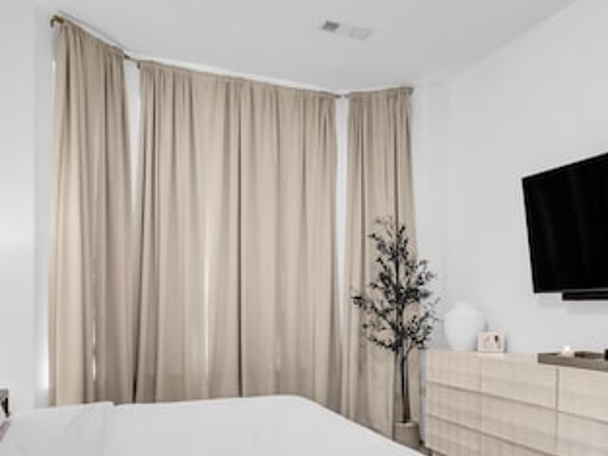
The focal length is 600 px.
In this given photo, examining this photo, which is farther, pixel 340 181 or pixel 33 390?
pixel 340 181

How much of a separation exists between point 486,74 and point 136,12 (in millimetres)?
2324

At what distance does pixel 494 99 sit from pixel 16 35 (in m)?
3.03

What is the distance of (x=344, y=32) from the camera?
4.04 meters

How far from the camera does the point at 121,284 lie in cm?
415

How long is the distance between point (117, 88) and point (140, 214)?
84 centimetres

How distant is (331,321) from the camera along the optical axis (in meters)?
4.64

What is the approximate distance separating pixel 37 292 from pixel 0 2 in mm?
1657

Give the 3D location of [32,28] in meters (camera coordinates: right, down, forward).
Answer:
(-1.55, -1.14, 4.03)

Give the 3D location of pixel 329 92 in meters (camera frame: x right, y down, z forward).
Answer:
(0.23, -1.07, 5.01)

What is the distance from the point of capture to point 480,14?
3714 mm

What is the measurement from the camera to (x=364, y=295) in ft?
15.4

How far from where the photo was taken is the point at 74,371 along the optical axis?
386cm

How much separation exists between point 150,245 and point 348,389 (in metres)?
1.77

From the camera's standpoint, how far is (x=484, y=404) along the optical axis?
11.3 feet

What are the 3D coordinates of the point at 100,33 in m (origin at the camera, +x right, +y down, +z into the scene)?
(-1.26, -1.21, 4.30)

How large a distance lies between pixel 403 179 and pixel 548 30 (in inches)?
62.7

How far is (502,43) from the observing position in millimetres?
4111

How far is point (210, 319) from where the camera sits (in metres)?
4.41

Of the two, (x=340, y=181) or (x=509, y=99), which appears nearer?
(x=509, y=99)

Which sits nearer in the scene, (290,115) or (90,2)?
(90,2)
